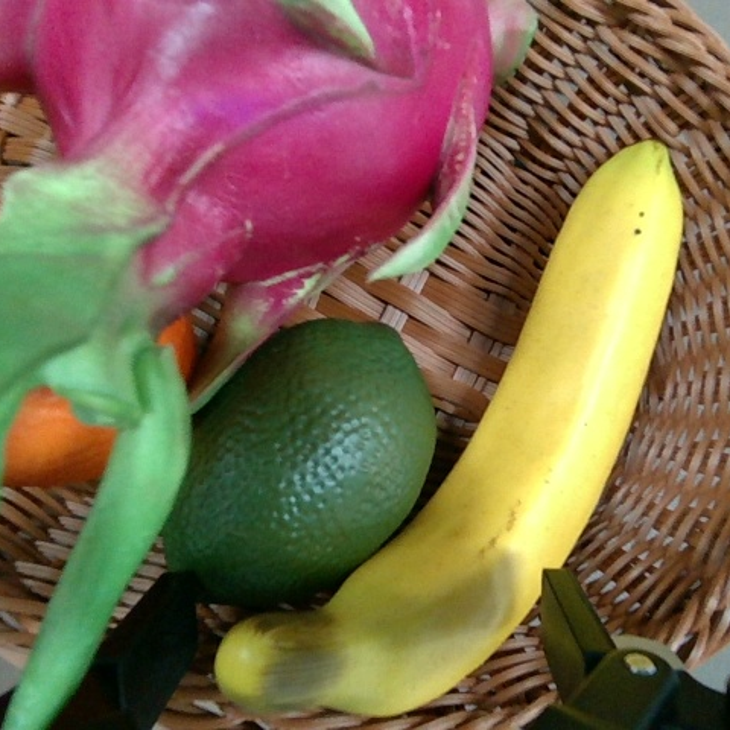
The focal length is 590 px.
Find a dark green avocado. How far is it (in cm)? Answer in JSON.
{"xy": [304, 457], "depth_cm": 13.5}
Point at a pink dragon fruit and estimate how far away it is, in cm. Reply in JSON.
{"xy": [253, 137], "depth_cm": 11.5}
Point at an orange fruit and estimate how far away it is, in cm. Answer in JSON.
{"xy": [55, 434], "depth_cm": 12.3}
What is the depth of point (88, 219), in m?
0.10
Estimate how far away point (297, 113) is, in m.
0.12
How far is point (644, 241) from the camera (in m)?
0.18
